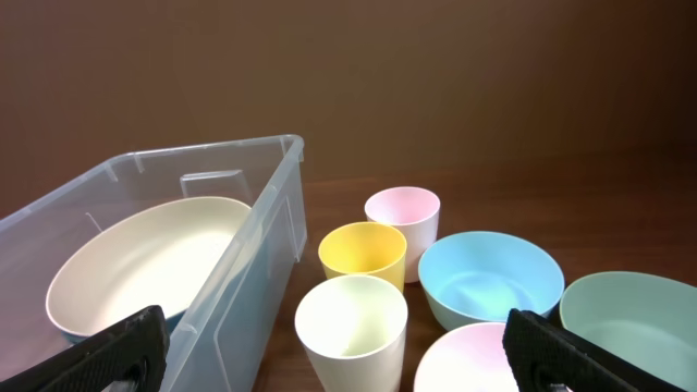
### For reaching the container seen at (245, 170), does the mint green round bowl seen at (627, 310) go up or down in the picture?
up

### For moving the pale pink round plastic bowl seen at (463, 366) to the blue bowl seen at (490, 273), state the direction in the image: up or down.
up

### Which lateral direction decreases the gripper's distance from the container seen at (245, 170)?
left

